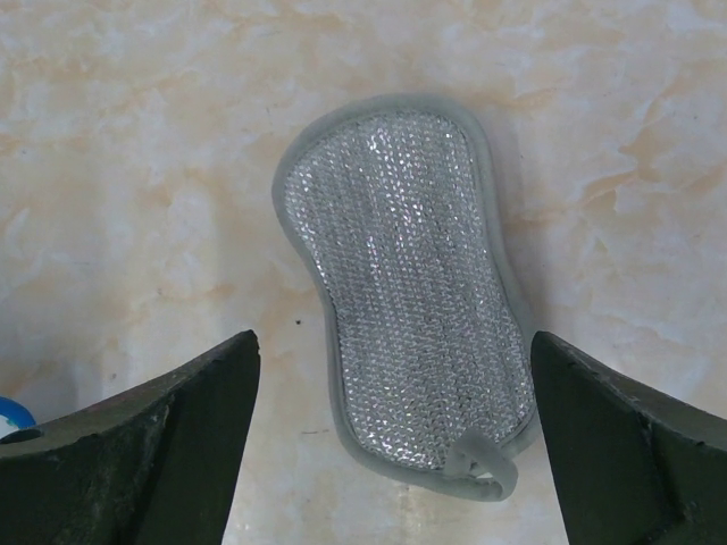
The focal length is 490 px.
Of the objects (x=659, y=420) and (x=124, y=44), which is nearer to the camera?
(x=659, y=420)

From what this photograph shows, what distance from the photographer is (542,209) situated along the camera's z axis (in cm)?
19.8

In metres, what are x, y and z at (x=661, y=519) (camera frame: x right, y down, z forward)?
(0.046, 0.038, 0.071)

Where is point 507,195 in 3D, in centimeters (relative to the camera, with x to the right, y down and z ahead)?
(6.1, -3.2, 20.3)

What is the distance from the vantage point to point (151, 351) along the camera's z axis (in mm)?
240

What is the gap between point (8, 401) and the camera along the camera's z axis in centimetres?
25.2

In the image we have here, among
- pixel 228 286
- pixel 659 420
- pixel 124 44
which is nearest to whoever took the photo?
pixel 659 420

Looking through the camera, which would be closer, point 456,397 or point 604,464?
point 604,464

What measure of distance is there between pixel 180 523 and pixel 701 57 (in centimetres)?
23.8

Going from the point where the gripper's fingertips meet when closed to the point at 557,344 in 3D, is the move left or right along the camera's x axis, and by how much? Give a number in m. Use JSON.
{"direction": "right", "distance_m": 0.041}

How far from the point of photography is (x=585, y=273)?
0.627 feet

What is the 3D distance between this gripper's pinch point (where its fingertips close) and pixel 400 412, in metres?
0.052

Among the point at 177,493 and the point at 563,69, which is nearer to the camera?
the point at 177,493

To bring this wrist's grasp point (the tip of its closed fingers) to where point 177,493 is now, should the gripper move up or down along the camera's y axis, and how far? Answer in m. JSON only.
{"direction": "down", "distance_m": 0.021}

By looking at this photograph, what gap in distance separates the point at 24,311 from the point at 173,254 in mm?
87

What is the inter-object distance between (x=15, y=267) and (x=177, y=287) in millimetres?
95

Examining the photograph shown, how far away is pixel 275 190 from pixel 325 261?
36 mm

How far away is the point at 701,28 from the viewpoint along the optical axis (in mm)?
188

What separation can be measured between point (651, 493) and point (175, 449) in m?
0.084

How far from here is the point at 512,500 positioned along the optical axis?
19.0cm

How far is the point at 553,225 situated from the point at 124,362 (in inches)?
8.16

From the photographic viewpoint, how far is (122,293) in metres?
0.248

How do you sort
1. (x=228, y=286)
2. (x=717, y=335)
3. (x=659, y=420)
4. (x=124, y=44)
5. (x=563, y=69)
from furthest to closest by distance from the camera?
(x=124, y=44) → (x=228, y=286) → (x=563, y=69) → (x=717, y=335) → (x=659, y=420)

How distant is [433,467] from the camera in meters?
0.183

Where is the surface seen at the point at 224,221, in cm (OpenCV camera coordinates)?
(-6.4, -2.4, 23.7)

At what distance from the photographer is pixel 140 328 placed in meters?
0.243

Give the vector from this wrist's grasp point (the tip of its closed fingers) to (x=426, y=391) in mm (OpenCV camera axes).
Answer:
(14, 24, 38)
